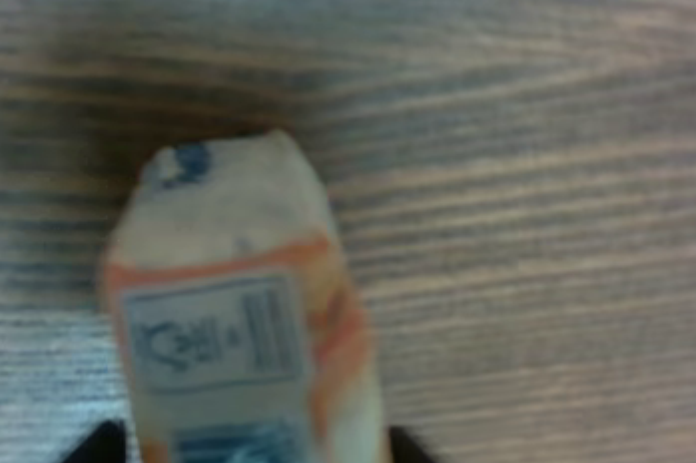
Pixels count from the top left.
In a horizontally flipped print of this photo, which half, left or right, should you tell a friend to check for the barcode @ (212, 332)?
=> right
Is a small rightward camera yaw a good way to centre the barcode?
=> no
